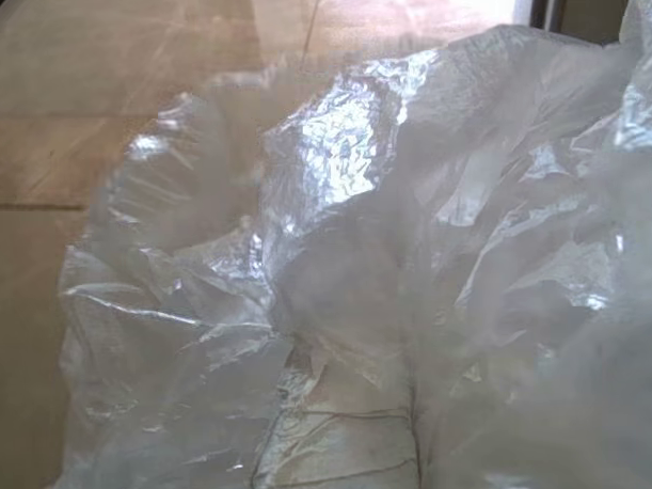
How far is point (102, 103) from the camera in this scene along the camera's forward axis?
1.351 metres

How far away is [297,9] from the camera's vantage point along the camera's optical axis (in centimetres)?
155.2

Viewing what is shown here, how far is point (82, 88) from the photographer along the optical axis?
1.391 metres

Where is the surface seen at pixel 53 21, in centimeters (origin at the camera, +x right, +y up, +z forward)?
(-62.1, 50.6, 158.5)

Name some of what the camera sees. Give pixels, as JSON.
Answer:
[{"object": "trash bag", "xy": [553, 199]}]

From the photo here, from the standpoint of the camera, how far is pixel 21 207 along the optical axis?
1.158 metres

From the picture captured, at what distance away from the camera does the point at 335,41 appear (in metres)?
1.442

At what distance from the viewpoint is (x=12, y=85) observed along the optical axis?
141.3cm

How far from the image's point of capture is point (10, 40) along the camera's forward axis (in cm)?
154.3

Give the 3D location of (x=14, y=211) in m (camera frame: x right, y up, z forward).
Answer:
(-0.520, 0.054, 1.151)

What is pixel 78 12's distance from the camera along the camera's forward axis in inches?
63.35
